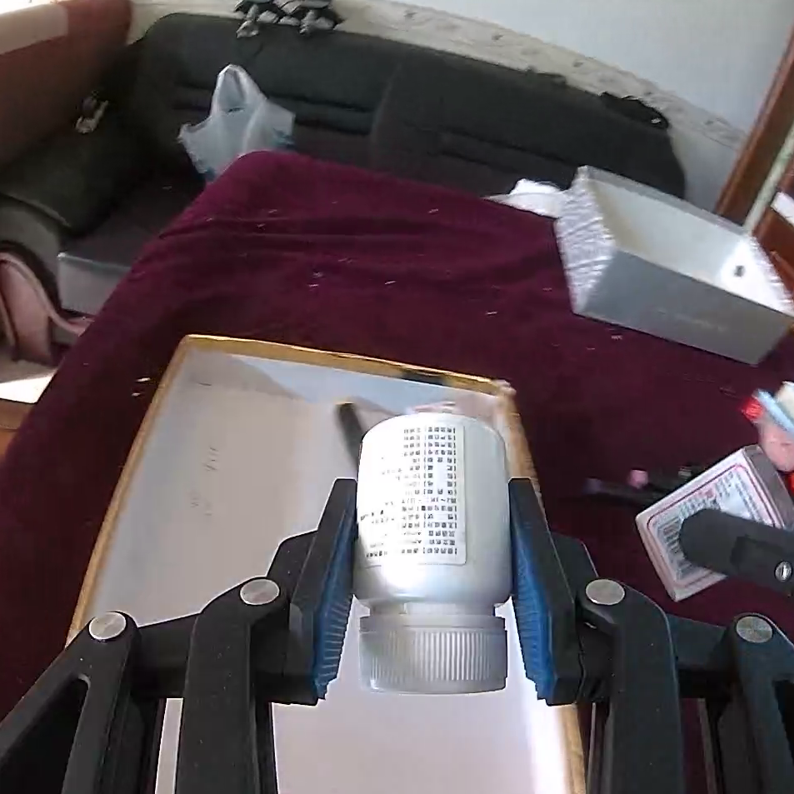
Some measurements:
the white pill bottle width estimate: 30 millimetres
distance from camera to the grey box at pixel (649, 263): 468 millimetres
